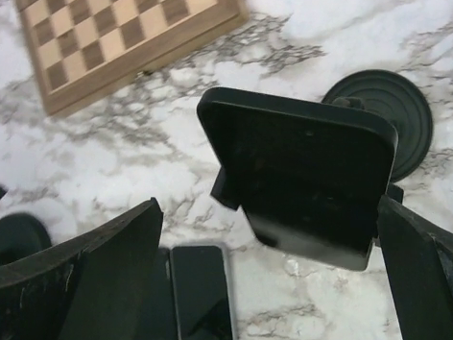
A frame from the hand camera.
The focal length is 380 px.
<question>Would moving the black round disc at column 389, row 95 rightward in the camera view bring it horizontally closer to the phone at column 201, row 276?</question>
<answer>no</answer>
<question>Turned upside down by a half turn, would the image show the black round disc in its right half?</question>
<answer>no</answer>
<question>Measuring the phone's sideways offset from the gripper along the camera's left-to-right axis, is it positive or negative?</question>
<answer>negative</answer>
